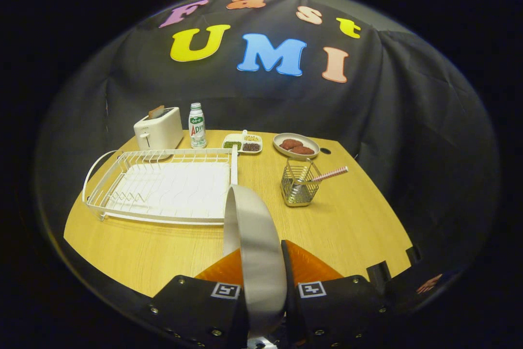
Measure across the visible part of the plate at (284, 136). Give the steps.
Real size ~ 19.1 cm
Edge pixels: (273, 141), (319, 150)
Size in the image = sqrt((319 - 273)**2 + (150 - 141)**2) = 47 px
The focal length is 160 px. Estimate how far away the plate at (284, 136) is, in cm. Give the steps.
Distance from the camera = focal length * real size / size in the image = 160 * 19.1 / 47 = 65.0 cm
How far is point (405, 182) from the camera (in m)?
0.645
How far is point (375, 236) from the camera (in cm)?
29.6
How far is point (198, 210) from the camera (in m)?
0.315
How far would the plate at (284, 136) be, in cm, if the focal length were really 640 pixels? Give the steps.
Distance from the camera = focal length * real size / size in the image = 640 * 19.1 / 47 = 260.1 cm
